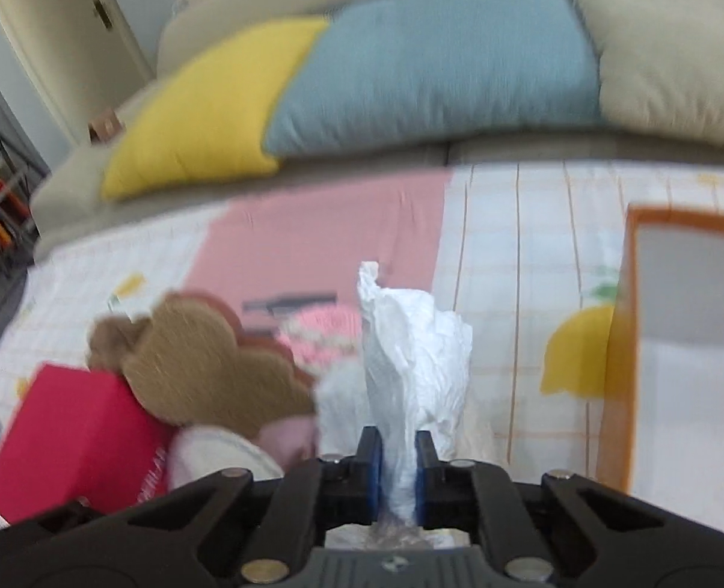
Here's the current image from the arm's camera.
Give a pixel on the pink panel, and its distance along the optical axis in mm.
(320, 229), 470 mm
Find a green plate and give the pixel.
No green plate in view, so I can't say.
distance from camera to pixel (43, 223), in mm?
932 mm
